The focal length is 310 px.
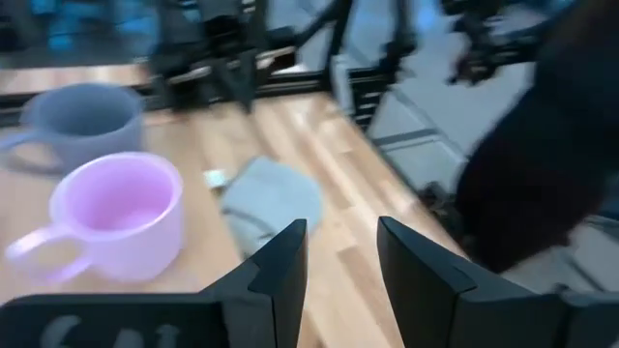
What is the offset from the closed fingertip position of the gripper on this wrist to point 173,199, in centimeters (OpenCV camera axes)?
(-12.5, -0.1, 14.8)

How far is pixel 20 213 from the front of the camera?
31.5 centimetres

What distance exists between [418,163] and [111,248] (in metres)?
1.947

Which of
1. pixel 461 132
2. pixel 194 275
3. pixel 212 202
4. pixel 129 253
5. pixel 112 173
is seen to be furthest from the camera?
pixel 461 132

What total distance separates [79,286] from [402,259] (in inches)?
12.42

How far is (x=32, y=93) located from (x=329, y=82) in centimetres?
66.3

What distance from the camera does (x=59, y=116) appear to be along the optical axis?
29.8 centimetres

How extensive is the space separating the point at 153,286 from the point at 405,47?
862 millimetres

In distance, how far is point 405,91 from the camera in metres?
2.636

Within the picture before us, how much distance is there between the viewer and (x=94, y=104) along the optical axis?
32.5 cm

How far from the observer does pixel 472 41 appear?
0.771 metres

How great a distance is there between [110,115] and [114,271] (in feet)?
0.567

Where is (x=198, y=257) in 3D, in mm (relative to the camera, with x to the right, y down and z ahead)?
(-117, 83, 323)

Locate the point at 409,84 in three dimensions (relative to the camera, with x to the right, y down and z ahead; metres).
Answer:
(0.825, -0.786, 2.648)

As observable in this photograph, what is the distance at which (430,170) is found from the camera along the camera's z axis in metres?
1.969

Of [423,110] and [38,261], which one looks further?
[423,110]

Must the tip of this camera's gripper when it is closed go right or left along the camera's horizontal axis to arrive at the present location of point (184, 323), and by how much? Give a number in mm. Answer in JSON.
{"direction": "left", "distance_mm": 25}

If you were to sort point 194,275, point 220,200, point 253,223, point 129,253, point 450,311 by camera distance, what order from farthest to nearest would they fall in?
point 220,200 > point 253,223 > point 194,275 > point 129,253 > point 450,311

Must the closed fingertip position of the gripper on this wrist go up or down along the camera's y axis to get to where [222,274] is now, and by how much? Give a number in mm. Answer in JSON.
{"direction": "down", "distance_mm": 79}

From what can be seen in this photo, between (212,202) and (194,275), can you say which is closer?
(194,275)

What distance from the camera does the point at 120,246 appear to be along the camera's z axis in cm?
23.1

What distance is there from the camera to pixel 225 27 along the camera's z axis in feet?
1.314

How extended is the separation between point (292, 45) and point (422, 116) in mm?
2164

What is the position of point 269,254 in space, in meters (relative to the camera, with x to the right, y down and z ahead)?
(-0.010, 0.019, 0.077)

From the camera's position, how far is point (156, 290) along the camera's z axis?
11.48 inches

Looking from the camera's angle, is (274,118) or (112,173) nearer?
(112,173)

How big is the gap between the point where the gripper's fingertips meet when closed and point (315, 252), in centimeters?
43.1
